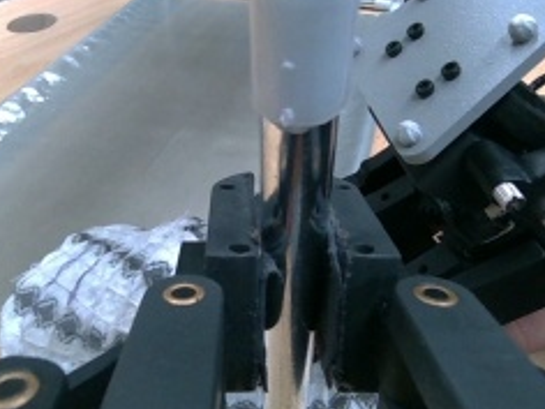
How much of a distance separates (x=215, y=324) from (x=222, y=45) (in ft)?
1.374

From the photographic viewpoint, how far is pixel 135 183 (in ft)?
0.985

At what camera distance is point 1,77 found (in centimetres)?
40.1

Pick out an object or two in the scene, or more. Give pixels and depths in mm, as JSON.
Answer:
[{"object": "upright chrome post", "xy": [299, 158], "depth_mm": 78}, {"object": "white corner joint", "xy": [296, 15], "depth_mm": 62}]

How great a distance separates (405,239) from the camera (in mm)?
190

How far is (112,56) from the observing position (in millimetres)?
429

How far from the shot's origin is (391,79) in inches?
5.65

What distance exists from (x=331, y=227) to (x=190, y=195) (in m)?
0.215

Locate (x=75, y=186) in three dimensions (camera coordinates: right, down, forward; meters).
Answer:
(-0.121, -0.011, 0.298)

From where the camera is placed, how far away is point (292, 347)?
0.093m

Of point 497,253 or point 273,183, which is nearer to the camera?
point 273,183

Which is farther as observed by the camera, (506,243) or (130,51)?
(130,51)

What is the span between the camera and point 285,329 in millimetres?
91

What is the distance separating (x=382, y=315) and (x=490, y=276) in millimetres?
84

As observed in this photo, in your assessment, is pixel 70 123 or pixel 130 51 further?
pixel 130 51

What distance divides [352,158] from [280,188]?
25.1 centimetres

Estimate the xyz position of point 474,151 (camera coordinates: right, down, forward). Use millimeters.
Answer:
(52, -14, 133)

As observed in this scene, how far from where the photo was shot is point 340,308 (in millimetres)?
80
